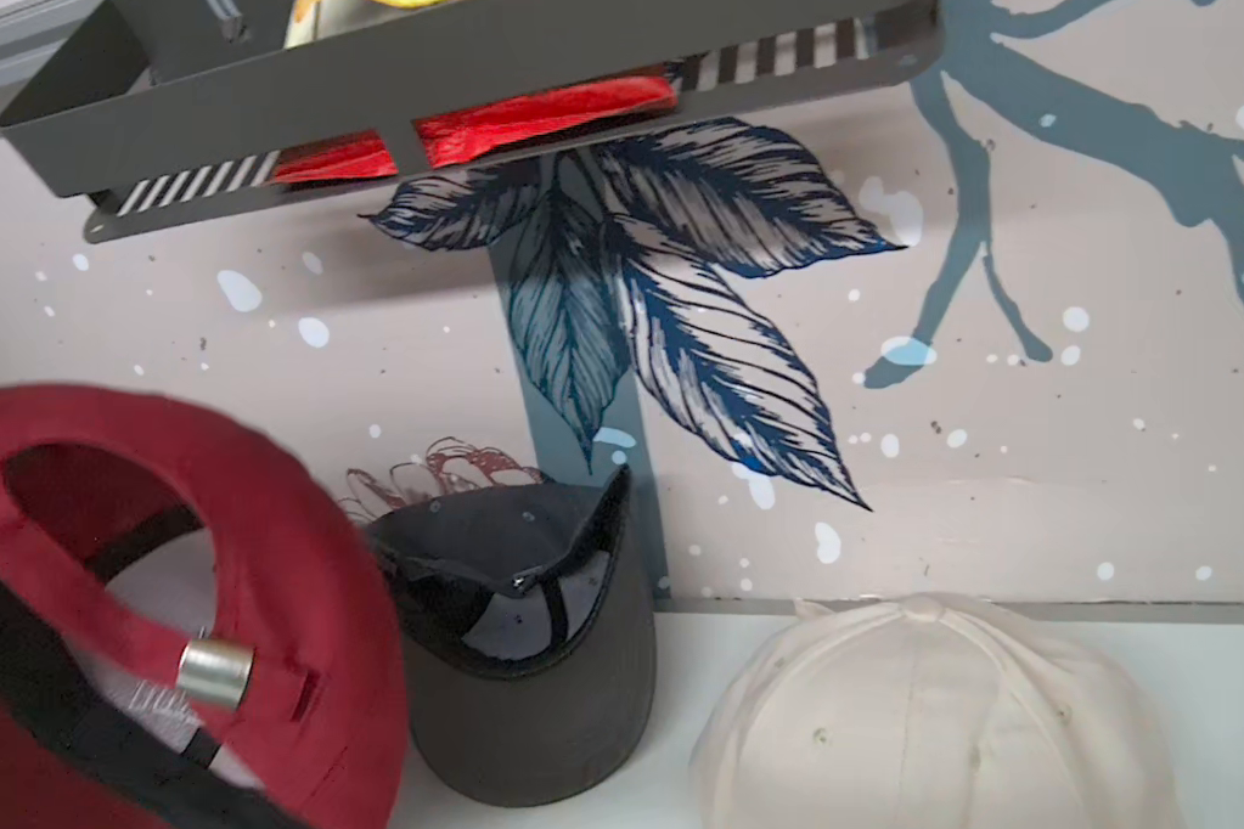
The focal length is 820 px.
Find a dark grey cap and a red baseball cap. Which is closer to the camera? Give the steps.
Dark grey cap: at (536, 691), depth ≈ 49.5 cm
Red baseball cap: at (310, 562), depth ≈ 28.6 cm
Comparison: 28.6 < 49.5
Closer: red baseball cap
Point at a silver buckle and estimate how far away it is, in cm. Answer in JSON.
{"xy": [217, 670], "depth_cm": 26.8}
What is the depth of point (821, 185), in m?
0.464
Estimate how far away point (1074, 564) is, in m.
0.519
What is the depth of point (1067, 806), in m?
0.324
